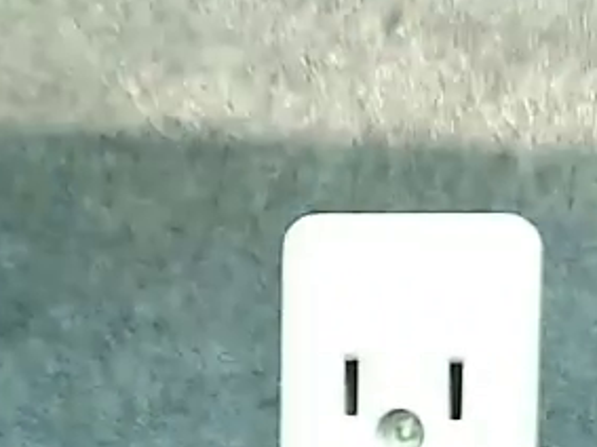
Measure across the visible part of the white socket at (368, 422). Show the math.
Actual span ≈ 3.3 cm
Opposite edges: (278, 421), (536, 426)
Span in the image = √((536 − 278)² + (426 − 421)²) = 258 px
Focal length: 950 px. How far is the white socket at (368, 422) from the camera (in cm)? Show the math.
Distance from the camera = focal length × actual span / span in the image = 950 × 3.3 / 258 = 12.2 cm
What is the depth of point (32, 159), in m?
0.245
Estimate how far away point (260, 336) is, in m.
0.228
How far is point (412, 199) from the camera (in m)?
0.215
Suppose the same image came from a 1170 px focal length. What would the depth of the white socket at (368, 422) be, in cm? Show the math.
Distance from the camera = focal length × actual span / span in the image = 1170 × 3.3 / 258 = 15.0 cm
